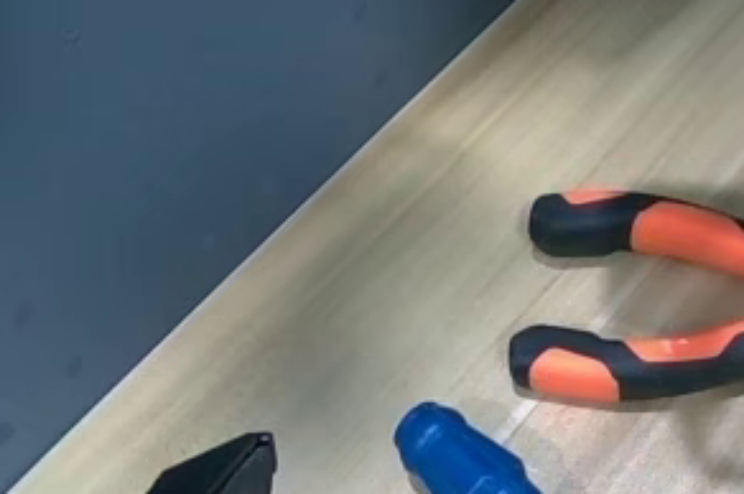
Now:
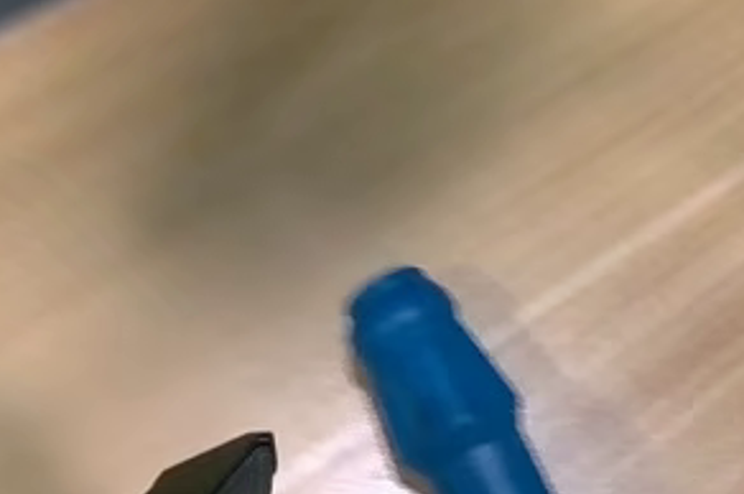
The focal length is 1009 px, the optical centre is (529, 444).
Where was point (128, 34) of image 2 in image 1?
[226, 329]
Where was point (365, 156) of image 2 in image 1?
[389, 354]
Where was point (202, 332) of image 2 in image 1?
[313, 491]
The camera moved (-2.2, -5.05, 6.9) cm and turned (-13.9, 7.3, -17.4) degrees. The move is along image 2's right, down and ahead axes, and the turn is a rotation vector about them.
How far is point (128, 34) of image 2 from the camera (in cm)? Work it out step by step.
Match in image 1: (226, 329)
Lens distortion: small
Without the rotation = (226, 329) rotated by (13.9, -7.3, 17.4) degrees = (148, -60)
Shift in y = -60 - 34 = -94 px
Pixels from centre = -60 - 444 = -504 px
Depth = (focal length × move down - pixels from centre × move ahead) / shift = (1009 × (-5.05) - (-504) × 6.9) / (-94) = (-5095.45 - (-3477.6)) / (-94) = -1617.85 / (-94) = 17.2 cm
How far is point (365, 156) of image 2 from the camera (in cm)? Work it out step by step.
Match in image 1: (389, 354)
Lens distortion: small
Without the rotation = (389, 354) rotated by (13.9, -7.3, 17.4) degrees = (320, 32)
Shift in y = 32 - 156 = -124 px
Pixels from centre = 32 - 444 = -412 px
Depth = (focal length × move down - pixels from centre × move ahead) / shift = (1009 × (-5.05) - (-412) × 6.9) / (-124) = (-5095.45 - (-2842.8)) / (-124) = -2252.65 / (-124) = 18.2 cm
